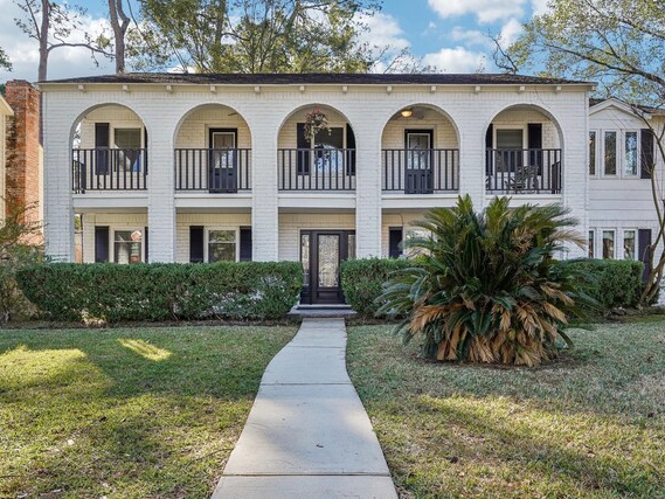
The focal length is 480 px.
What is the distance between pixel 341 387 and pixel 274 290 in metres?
5.65

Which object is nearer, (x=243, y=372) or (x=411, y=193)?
(x=243, y=372)

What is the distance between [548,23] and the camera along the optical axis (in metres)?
13.4

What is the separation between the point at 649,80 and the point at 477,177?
17.0 ft

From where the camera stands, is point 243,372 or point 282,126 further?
point 282,126

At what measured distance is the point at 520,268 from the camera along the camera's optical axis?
6.06 m

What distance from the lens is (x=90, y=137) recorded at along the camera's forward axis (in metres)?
14.5

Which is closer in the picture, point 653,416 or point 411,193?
point 653,416

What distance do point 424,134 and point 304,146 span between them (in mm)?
3657

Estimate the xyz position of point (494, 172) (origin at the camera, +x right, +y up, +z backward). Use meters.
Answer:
(4.37, 2.08, -12.86)

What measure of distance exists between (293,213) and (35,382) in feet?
31.8

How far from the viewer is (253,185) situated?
1266cm

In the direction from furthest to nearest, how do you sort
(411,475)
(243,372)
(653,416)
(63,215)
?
(63,215)
(243,372)
(653,416)
(411,475)

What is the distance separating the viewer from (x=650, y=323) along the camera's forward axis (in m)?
10.4

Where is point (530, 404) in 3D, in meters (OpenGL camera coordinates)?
(1.81, -1.43, -4.39)

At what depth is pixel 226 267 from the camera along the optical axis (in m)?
10.5

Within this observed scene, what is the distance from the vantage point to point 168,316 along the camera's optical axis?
34.8 feet

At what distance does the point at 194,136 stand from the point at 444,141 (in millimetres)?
7532

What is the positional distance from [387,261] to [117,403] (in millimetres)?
7019

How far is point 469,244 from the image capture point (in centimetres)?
614

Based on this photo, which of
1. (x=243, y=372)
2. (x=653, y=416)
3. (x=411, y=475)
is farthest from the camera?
(x=243, y=372)

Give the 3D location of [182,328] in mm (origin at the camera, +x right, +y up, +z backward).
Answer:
(-2964, -1574, -9450)

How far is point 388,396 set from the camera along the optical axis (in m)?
4.66
